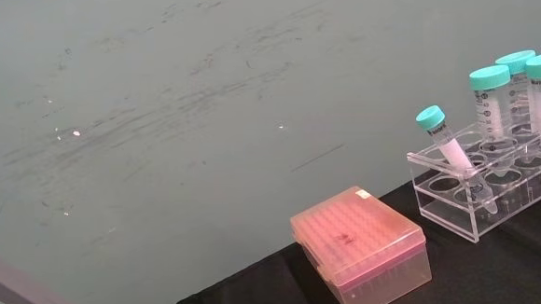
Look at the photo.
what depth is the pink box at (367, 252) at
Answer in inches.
12 inches

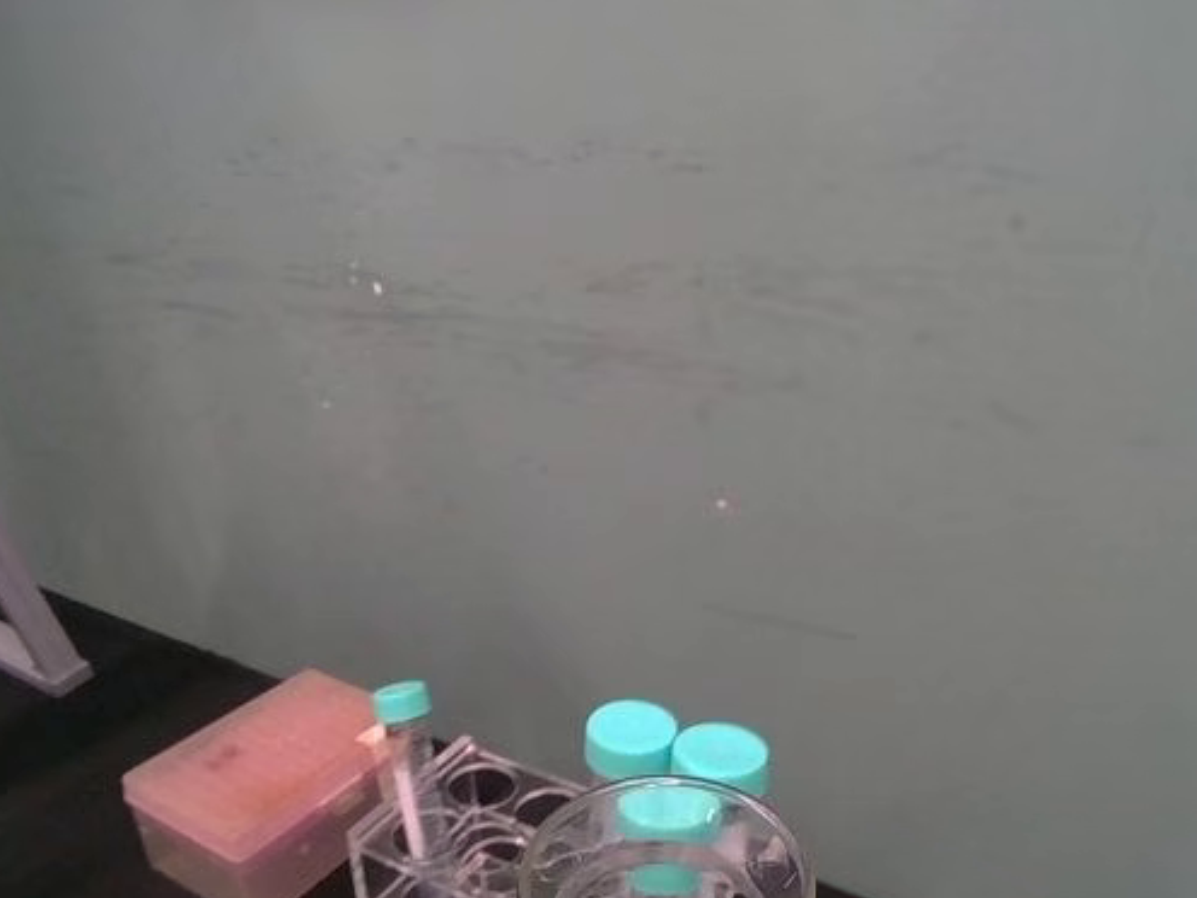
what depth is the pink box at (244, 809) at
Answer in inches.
17 inches

